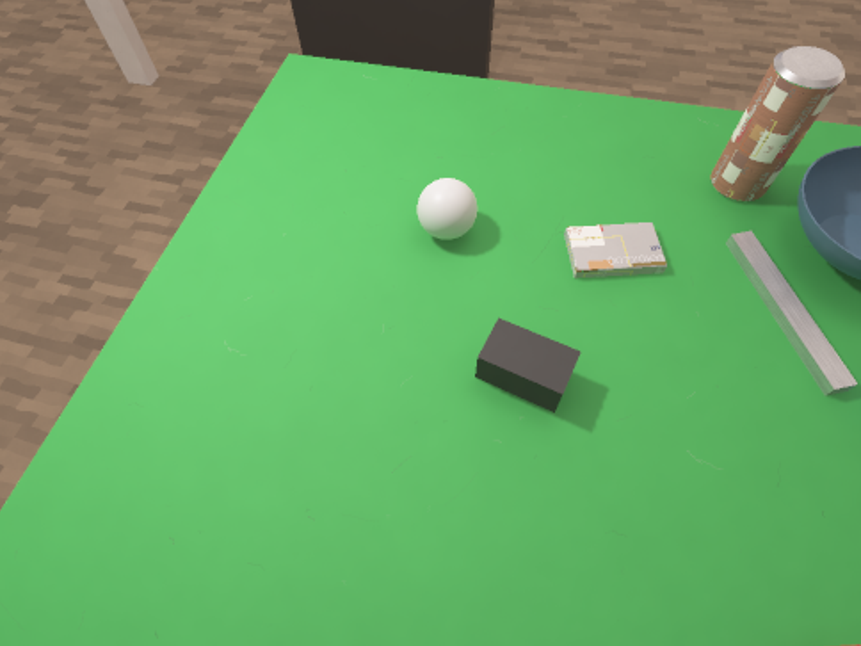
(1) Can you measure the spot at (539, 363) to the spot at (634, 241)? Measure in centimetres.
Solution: 18
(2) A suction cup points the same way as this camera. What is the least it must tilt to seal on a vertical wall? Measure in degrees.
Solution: 58
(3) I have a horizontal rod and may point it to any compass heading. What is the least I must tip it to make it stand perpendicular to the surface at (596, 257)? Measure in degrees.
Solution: 90
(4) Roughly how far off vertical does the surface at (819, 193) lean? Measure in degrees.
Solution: 41
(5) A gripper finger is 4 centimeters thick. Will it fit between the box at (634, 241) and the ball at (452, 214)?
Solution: Yes
